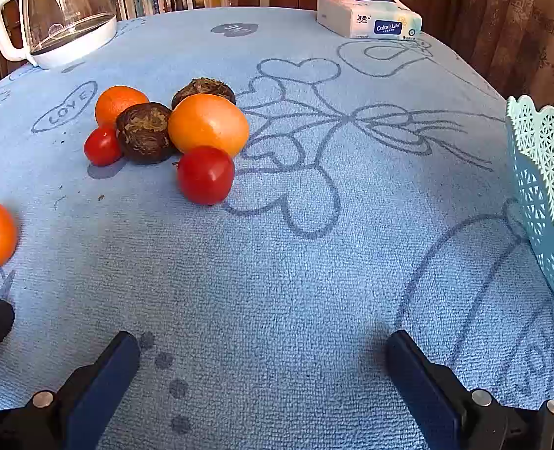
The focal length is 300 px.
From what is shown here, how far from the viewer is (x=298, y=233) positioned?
139 millimetres

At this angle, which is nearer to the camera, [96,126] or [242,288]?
[242,288]

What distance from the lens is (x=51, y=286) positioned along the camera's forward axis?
11.5 cm

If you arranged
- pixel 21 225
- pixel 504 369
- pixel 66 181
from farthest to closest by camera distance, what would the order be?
pixel 66 181, pixel 21 225, pixel 504 369

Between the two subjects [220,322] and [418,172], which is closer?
[220,322]

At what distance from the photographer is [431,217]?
0.488 feet

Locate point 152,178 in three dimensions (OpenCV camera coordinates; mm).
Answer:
(-70, -27, 161)

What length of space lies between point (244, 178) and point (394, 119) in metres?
0.13

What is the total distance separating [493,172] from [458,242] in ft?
0.30

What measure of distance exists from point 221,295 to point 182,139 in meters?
0.09

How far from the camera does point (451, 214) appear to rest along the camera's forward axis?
15.1 centimetres

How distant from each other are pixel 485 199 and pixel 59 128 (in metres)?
0.33

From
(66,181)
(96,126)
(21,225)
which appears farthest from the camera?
(96,126)

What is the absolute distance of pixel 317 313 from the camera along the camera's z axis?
115 mm

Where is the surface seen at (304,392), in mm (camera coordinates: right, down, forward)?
(10, 59, 95)

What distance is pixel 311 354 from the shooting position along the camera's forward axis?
10.5 cm

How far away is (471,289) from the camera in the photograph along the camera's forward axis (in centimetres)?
12.2

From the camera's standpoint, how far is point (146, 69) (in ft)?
0.85

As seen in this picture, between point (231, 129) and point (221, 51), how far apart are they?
0.621 feet

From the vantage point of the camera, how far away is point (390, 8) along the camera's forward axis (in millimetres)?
317

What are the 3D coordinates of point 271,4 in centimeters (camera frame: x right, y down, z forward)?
(-1.0, -99.9, 109.8)

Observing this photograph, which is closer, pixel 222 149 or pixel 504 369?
pixel 504 369
